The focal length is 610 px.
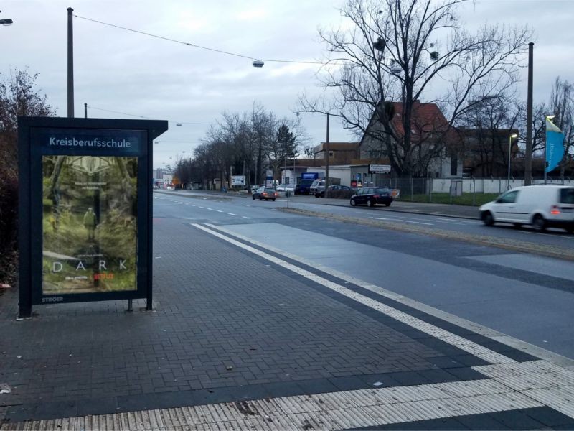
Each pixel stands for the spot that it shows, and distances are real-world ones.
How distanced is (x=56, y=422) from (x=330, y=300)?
5.23 m

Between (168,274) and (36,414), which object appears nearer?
(36,414)

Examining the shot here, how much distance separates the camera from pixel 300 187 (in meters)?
75.9

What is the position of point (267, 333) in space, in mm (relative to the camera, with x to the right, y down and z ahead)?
(-234, 1397, 7211)

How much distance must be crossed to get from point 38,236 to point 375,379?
4414 mm

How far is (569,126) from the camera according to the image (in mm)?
70625

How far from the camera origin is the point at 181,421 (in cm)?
466

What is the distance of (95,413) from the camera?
477cm

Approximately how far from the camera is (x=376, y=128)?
195ft

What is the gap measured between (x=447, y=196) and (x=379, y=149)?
38.5 ft

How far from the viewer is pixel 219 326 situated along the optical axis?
24.6 feet

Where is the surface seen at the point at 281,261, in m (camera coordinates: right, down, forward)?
(-0.12, 1.02, 13.44)

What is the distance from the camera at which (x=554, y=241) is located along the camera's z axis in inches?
733

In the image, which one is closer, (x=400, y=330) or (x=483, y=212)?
(x=400, y=330)

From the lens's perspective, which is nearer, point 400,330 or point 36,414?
point 36,414

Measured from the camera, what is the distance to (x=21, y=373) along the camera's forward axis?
565 cm

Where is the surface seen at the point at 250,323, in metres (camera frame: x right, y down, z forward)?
(-0.47, 1.36, 7.68)

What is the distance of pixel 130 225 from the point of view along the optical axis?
7820 millimetres

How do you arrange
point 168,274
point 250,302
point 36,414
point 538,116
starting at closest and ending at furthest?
point 36,414 → point 250,302 → point 168,274 → point 538,116

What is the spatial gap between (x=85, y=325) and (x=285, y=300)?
2986mm

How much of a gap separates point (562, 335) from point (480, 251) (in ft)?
26.9

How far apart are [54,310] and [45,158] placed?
2100 mm

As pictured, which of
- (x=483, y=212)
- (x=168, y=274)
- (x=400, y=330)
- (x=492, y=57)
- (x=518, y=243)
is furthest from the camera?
(x=492, y=57)
